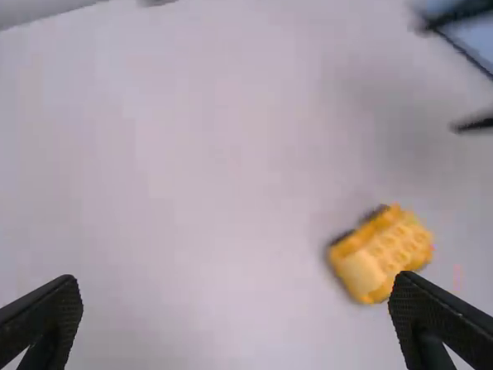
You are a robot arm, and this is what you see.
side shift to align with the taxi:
right by 12.5 centimetres
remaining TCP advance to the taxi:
14.6 centimetres
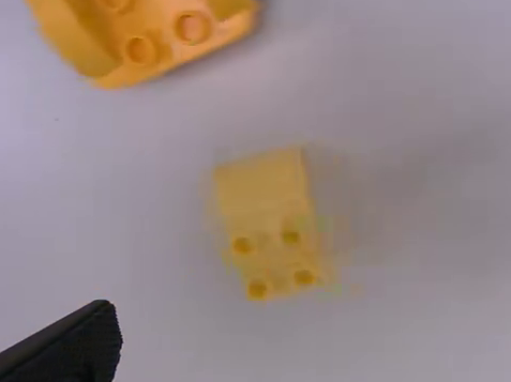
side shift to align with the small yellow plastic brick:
left by 1.8 centimetres
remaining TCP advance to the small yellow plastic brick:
4.6 centimetres
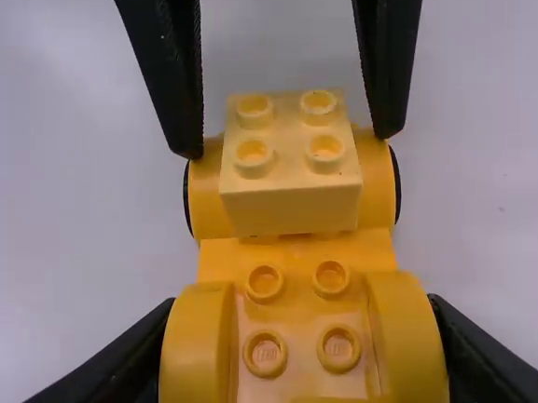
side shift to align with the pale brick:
left by 0.3 centimetres
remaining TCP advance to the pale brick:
0.9 centimetres
